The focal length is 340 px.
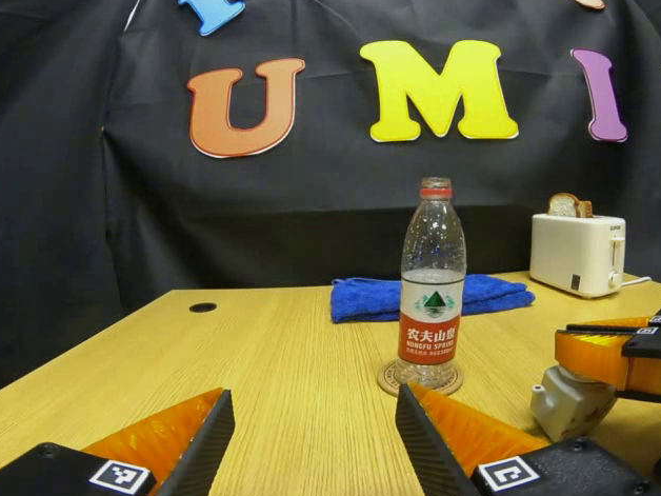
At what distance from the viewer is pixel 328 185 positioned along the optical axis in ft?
2.263

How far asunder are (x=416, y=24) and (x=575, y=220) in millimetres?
608

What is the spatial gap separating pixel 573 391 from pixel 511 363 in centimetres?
16.5

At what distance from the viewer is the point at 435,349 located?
0.931 ft

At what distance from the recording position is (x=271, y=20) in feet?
2.173

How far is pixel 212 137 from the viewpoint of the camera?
694 mm

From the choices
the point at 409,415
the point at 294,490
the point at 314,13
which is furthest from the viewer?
the point at 314,13

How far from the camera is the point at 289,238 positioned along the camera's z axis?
0.717 meters

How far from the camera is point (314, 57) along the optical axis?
0.663 metres

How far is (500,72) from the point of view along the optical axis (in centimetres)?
61.6

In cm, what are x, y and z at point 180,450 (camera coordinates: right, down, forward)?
(-5.0, 7.8, 8.6)

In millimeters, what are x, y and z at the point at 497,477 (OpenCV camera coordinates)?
(46, 69, 61)

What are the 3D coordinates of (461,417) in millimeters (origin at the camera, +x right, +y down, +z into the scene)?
(52, 74, 108)

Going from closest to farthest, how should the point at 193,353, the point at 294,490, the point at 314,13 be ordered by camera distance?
1. the point at 294,490
2. the point at 193,353
3. the point at 314,13

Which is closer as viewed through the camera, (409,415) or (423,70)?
(409,415)

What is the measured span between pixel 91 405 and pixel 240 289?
49.3cm

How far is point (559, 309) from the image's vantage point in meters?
0.458

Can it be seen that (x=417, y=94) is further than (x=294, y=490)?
Yes

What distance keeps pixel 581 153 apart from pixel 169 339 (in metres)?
0.962

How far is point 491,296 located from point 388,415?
1.034 feet

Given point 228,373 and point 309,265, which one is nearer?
point 228,373

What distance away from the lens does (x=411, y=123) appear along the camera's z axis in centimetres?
66.0

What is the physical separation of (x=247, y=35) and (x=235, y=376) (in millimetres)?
851
